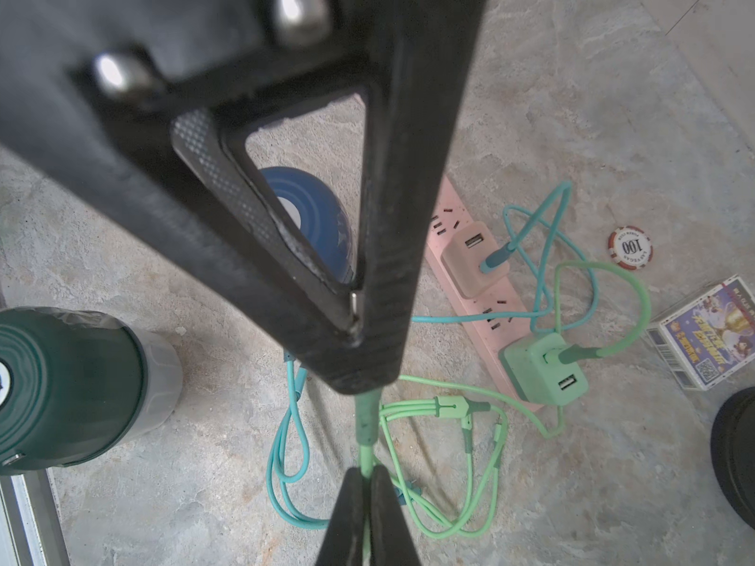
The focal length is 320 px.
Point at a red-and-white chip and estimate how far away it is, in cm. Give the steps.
Position in the image: (628, 240)
Edge pixels: (628, 226), (633, 270)
Size in the image = √((633 − 628)² + (270 − 226)²) = 44 px
True size ≈ 4.1 cm
Distance = focal length × true size / size in the image = 320 × 4.1 / 44 = 29.8 cm
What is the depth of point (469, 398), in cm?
27.2
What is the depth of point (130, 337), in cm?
21.4
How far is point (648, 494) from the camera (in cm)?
26.0
